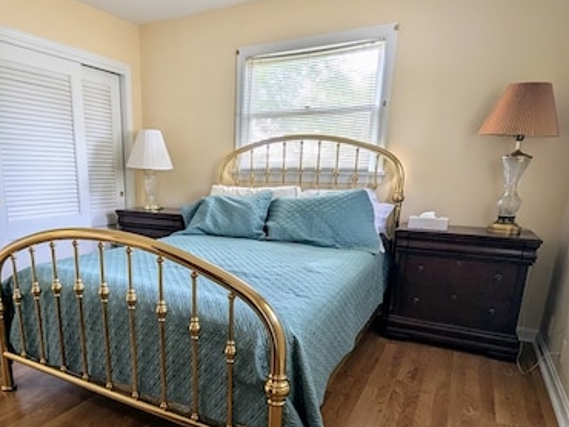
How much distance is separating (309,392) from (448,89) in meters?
2.46

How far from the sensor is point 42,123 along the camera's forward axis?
3037 mm

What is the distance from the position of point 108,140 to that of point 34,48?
0.96 m

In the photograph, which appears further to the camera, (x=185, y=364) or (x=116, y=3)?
(x=116, y=3)

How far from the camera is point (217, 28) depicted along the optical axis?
3657mm

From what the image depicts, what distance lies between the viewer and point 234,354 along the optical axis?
4.38ft

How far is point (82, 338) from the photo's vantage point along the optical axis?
5.32ft

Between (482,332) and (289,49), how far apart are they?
2.42 m

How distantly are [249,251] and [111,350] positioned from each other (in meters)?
1.05

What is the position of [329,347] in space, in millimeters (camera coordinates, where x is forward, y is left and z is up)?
(1672, -171, -552)

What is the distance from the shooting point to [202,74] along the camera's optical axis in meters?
3.73

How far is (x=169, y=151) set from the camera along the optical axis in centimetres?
391

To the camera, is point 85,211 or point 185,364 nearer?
point 185,364

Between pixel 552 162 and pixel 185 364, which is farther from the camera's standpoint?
pixel 552 162

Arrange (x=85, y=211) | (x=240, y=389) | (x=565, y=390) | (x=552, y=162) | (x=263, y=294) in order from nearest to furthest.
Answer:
1. (x=240, y=389)
2. (x=263, y=294)
3. (x=565, y=390)
4. (x=552, y=162)
5. (x=85, y=211)

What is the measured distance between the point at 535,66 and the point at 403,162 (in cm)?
87

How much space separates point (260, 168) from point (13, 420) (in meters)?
2.60

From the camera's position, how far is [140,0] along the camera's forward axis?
336 cm

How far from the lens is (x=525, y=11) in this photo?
2951 millimetres

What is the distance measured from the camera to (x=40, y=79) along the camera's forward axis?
3013mm

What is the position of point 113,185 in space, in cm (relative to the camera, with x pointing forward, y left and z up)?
(378, 166, 27)

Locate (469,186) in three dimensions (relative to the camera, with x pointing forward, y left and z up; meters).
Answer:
(3.08, -1.19, 0.15)

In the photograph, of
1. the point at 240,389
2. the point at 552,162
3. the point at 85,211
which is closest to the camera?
the point at 240,389
